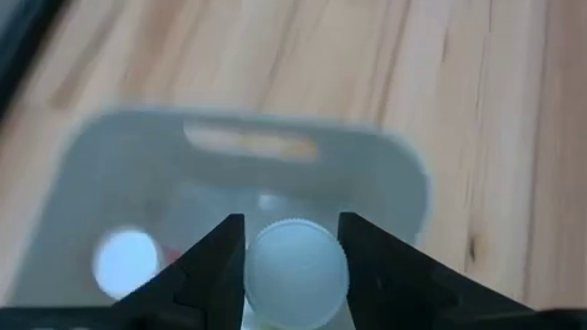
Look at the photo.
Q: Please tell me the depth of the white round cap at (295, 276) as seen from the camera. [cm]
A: 9.3
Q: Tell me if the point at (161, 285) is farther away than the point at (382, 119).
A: no
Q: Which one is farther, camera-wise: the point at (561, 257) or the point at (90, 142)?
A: point at (561, 257)
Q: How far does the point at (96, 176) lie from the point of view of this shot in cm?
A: 17.2
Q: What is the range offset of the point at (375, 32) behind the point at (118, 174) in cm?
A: 7.2
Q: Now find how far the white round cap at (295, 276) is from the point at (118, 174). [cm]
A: 12.7
